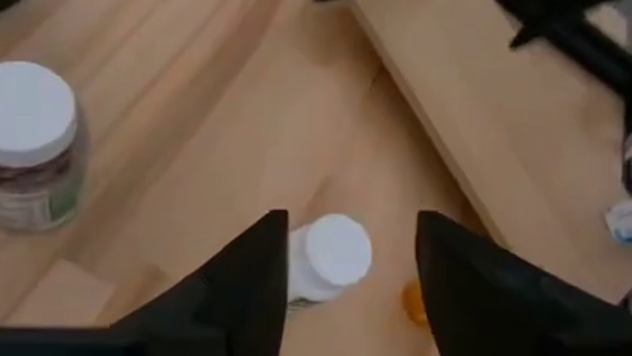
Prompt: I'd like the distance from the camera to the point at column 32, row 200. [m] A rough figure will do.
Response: 0.26 meters

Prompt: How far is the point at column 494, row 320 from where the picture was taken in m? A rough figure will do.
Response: 0.07 meters

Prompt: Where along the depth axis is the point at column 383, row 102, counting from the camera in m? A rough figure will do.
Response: 0.49 meters

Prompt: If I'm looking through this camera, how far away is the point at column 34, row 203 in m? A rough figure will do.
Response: 0.27 meters

